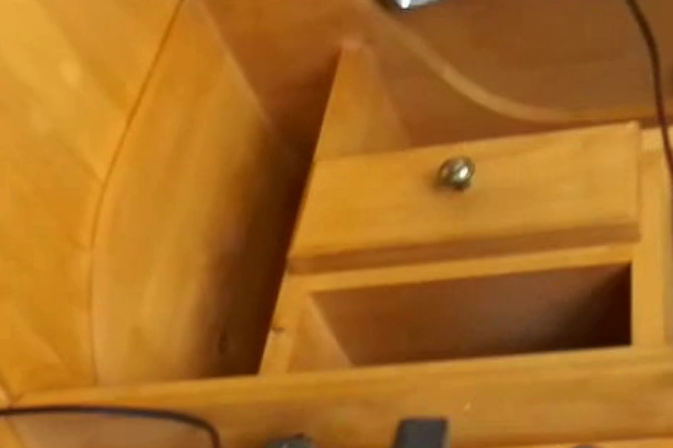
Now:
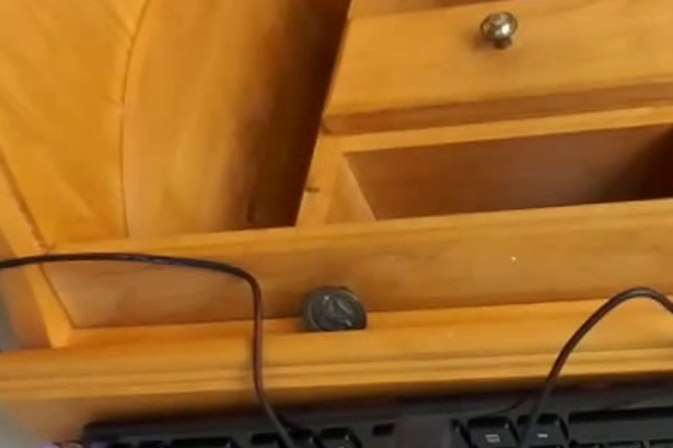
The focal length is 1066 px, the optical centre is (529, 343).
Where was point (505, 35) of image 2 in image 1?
[463, 179]
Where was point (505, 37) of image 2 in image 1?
[463, 180]
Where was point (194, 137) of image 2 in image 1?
[164, 276]
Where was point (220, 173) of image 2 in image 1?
[191, 307]
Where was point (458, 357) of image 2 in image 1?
out of view
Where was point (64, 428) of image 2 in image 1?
out of view
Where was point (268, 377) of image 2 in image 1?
out of view
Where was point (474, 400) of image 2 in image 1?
out of view
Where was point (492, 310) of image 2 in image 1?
out of view
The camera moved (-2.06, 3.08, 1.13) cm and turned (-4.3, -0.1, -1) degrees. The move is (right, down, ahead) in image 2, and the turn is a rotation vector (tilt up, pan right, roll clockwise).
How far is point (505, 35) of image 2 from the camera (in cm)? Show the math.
Match in image 1: (463, 179)
Lens distortion: small
With the camera's turn undone = (463, 179) rotated by (4.3, 0.1, 1) degrees = (468, 95)
Shift in y = 95 − 35 = 60 px
Pixels from centre = 95 − 343 = -248 px
Depth = (focal length × move down − pixels from centre × move ahead) ÷ shift = (1066 × 3.08 − (-248) × 1.13) ÷ 60 = (3283.28 − (-280.24)) ÷ 60 = 3563.52 ÷ 60 = 59.4 cm
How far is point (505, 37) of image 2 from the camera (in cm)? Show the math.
Match in image 1: (463, 180)
Lens distortion: small
With the camera's turn undone = (463, 180) rotated by (4.3, 0.1, 1) degrees = (468, 96)
Shift in y = 96 − 37 = 59 px
Pixels from centre = 96 − 343 = -247 px
Depth = (focal length × move down − pixels from centre × move ahead) ÷ shift = (1066 × 3.08 − (-247) × 1.13) ÷ 59 = (3283.28 − (-279.11)) ÷ 59 = 3562.39 ÷ 59 = 60.4 cm
